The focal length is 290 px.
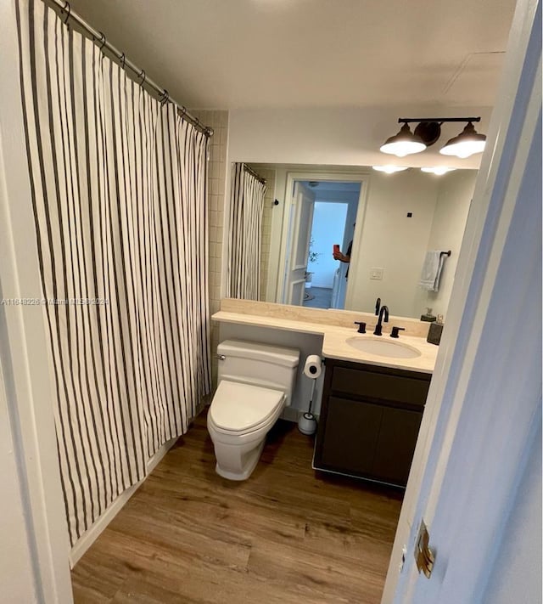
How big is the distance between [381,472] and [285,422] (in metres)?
0.82

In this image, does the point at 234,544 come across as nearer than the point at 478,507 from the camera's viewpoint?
No

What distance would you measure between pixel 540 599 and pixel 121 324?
143cm

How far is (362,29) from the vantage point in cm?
114

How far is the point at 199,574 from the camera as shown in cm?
124

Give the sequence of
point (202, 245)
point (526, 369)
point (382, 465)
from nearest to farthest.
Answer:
point (526, 369), point (382, 465), point (202, 245)

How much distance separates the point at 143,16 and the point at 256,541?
91.3 inches

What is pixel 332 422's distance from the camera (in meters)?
1.64

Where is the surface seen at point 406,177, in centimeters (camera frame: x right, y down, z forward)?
(87, -80, 187)

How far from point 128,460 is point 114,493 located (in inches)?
5.4

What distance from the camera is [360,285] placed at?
2.03 meters

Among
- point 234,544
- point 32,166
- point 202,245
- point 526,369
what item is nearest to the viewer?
point 526,369

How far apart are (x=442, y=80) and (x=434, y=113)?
0.29 m

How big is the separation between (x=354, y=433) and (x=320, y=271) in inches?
41.9

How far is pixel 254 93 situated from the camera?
5.64 feet

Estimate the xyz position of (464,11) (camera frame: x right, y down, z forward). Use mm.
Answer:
(672, -1010, 1014)

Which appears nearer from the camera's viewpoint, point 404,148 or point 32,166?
point 32,166

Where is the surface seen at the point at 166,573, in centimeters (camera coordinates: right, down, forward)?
(-44, 115, 123)

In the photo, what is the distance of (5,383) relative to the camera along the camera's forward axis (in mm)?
646

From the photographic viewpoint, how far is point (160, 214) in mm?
1556

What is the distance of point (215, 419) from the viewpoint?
5.19ft

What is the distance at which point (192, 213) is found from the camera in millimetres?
1815

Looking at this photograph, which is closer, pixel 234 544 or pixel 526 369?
pixel 526 369
